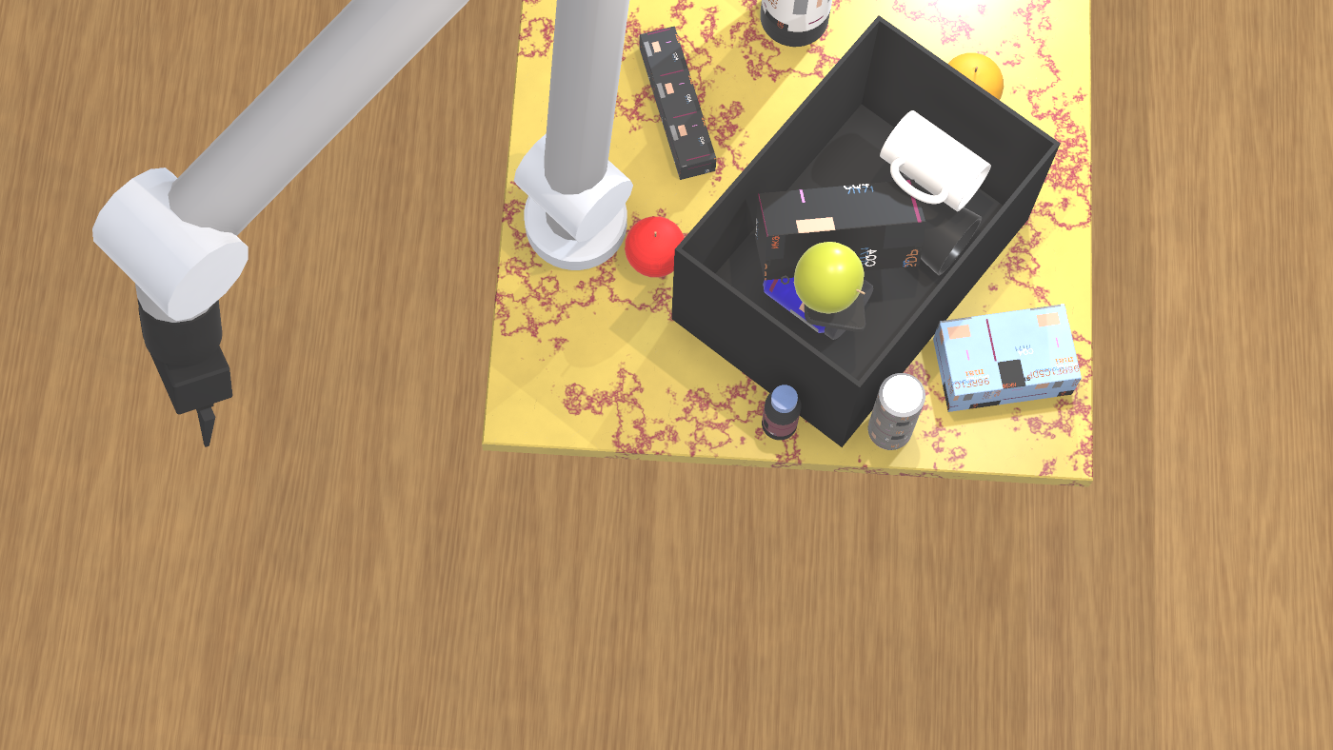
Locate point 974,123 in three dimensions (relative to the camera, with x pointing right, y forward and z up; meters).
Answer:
(0.364, 2.616, 0.298)

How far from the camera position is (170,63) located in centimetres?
375.2

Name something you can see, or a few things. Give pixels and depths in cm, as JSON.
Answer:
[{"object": "box", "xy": [677, 103], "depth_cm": 273.6}, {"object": "can", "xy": [896, 411], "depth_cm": 250.7}]

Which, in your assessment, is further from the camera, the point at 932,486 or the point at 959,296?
the point at 932,486

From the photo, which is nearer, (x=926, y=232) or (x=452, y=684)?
(x=926, y=232)

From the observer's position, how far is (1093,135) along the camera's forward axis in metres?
3.732

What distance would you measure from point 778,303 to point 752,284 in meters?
0.040

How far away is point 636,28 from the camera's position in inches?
110.75

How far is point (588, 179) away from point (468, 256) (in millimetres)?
1139

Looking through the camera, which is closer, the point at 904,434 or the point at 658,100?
the point at 904,434

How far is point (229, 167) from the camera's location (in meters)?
1.968

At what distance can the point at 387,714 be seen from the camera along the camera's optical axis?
339.1 centimetres

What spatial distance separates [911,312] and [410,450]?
3.667 ft

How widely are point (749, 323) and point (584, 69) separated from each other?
37.1 cm

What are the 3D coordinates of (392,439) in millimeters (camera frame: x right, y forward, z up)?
(-438, 3537, -103)

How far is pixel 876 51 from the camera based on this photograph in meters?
2.640

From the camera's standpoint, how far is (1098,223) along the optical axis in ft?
12.069

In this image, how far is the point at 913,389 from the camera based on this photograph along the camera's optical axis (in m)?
2.515
